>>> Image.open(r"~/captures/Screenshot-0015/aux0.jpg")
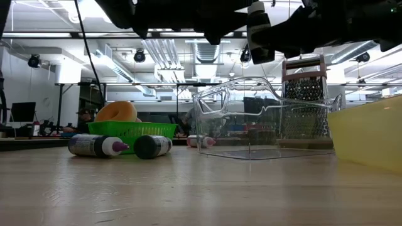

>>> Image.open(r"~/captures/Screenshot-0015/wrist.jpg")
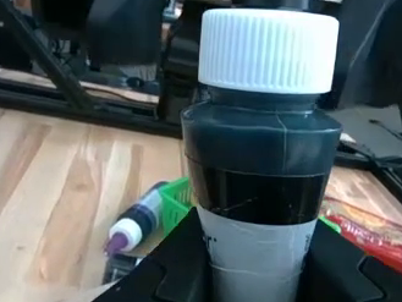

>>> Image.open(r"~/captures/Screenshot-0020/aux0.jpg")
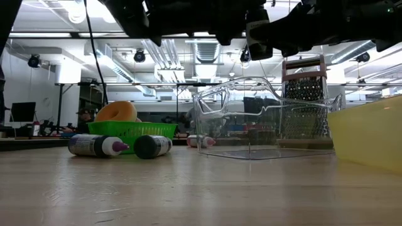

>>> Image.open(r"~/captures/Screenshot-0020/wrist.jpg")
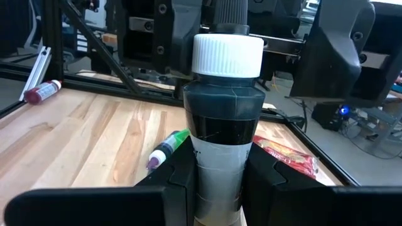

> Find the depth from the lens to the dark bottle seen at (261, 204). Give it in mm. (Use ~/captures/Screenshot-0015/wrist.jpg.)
77 mm
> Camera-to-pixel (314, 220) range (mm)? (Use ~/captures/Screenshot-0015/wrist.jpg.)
83 mm
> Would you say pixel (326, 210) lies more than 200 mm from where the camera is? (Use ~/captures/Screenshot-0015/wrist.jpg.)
Yes
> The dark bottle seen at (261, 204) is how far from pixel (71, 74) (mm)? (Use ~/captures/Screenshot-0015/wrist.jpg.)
569 mm
